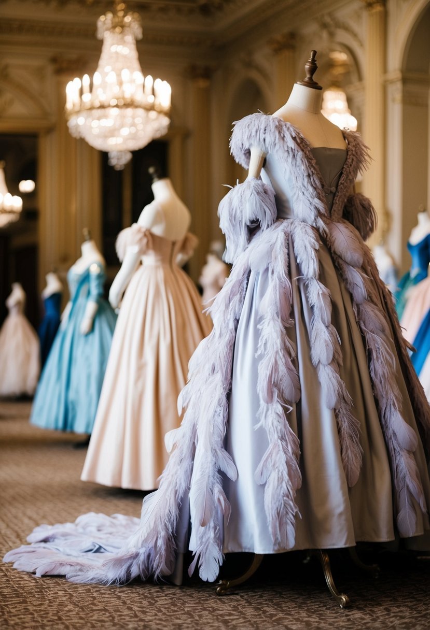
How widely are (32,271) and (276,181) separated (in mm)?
9023

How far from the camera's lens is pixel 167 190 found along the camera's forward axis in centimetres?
427

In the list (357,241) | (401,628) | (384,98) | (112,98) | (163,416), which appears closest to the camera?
(401,628)

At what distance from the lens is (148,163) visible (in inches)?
446

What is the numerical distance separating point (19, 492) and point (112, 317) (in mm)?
1920

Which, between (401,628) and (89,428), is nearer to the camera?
(401,628)

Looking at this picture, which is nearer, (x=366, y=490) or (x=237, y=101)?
(x=366, y=490)

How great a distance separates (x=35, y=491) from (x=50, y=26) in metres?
7.96

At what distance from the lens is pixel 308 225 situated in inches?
101

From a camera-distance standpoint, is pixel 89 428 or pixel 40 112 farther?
pixel 40 112

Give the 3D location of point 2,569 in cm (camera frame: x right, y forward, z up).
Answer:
(-71, 280, -85)

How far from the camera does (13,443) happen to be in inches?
233

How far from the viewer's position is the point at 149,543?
2549mm

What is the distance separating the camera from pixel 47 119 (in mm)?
10820

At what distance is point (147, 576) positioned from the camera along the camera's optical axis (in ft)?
8.59

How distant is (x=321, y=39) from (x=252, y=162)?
698 cm

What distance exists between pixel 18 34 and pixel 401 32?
520cm

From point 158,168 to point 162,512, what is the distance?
2371 mm

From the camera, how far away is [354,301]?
8.46ft

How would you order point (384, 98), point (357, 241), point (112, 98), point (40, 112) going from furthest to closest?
1. point (40, 112)
2. point (384, 98)
3. point (112, 98)
4. point (357, 241)

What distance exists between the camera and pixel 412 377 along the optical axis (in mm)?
2668

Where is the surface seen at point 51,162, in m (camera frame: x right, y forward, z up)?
(-2.14, 10.98, 1.99)

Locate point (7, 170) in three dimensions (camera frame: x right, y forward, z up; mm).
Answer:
(-2698, 10930, 1880)
